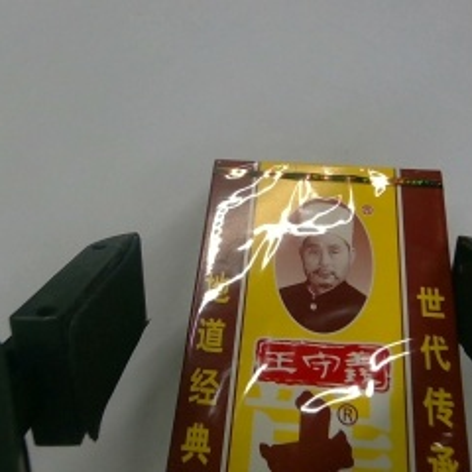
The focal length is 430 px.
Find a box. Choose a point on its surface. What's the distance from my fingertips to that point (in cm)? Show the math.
Where the fingertips would meet: pixel (292, 264), depth: about 11.4 cm
Box: pixel (321, 390), depth: about 8.8 cm
Forward = object depth - fingertip depth = 8.8 - 11.4 = -2.6 cm
Right of the fingertips: about 0.4 cm
Down from the fingertips: about 2.4 cm
Straight-line distance = sqrt(forward^2 + right^2 + down^2) = sqrt((-2.6)^2 + 0.4^2 + 2.4^2) = 3.6 cm
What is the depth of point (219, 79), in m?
0.155
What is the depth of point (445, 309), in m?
0.091
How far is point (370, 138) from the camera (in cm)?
14.2
